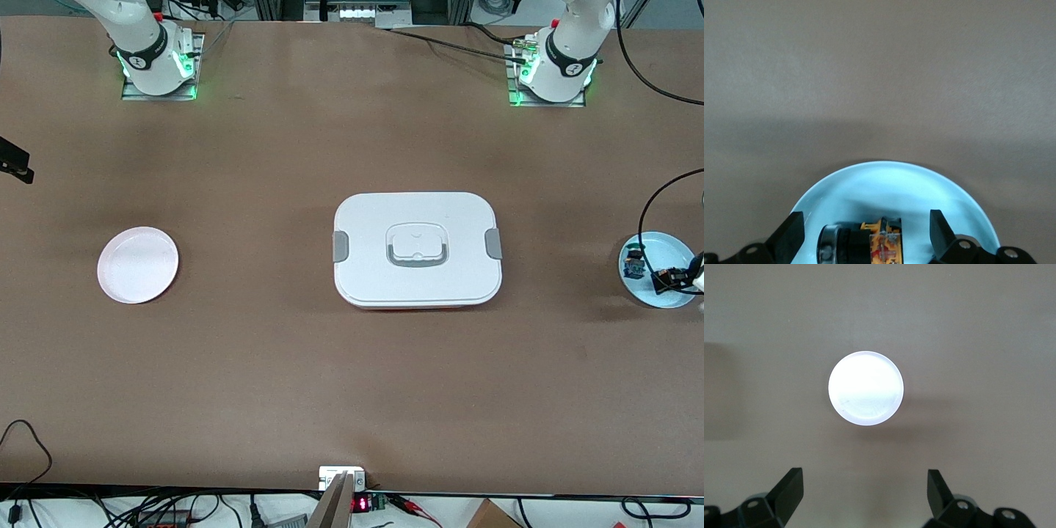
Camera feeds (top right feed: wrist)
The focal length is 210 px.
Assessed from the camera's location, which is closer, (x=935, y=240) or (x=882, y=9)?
(x=935, y=240)

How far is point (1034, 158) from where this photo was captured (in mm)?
174

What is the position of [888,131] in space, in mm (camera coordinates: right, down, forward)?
(6, -2, 182)

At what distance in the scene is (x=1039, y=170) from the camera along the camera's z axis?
17.4cm

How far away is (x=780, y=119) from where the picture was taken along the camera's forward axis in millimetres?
189

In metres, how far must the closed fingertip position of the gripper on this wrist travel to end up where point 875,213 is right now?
0.02

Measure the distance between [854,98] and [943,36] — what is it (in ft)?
0.29

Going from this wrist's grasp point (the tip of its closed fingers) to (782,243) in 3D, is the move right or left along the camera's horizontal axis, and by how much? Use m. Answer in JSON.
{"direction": "left", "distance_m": 0.045}

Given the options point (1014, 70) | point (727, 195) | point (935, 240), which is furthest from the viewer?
point (727, 195)

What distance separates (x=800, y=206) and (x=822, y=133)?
0.212 feet

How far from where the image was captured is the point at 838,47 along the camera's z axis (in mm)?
180

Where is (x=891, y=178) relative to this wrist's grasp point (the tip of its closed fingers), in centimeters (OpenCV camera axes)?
(1.8, -2.4, 1.7)

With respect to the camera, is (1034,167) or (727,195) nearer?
(1034,167)

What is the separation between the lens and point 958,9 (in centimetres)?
17.0

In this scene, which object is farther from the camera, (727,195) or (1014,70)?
(727,195)

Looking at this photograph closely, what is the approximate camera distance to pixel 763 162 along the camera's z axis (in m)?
0.19

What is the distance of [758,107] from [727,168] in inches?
2.58

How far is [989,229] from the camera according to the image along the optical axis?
16.4 cm

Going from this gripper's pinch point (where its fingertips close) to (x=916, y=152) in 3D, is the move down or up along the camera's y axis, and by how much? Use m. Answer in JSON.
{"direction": "up", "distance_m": 0.047}

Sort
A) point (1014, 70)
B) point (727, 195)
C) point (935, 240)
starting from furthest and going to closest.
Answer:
point (727, 195) → point (1014, 70) → point (935, 240)

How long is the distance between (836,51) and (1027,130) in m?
0.17

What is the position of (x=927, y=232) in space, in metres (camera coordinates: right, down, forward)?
(0.040, 0.085, 0.183)

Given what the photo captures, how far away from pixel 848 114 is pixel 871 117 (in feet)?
0.07

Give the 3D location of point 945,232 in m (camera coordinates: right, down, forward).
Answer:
(0.035, 0.055, 0.118)

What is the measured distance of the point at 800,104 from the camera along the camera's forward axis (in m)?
0.19

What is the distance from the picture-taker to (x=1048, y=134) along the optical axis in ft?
0.56

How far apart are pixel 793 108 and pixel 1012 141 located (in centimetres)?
18.8
